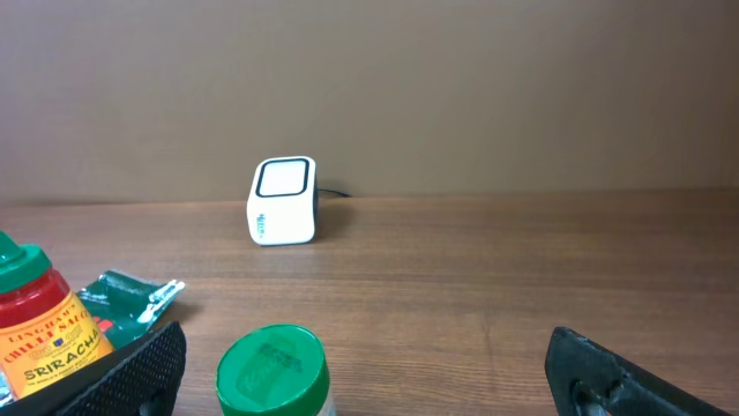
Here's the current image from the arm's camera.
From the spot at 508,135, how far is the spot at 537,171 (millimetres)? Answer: About 78 millimetres apart.
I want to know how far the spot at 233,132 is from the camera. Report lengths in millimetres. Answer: About 621 millimetres.
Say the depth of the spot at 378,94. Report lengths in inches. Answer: 22.5 inches or so.
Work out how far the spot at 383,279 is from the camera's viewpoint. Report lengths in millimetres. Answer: I'd say 431 millimetres.
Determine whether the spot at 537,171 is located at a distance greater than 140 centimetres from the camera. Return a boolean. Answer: False
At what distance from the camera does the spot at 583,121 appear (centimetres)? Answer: It's about 55.7 centimetres away.
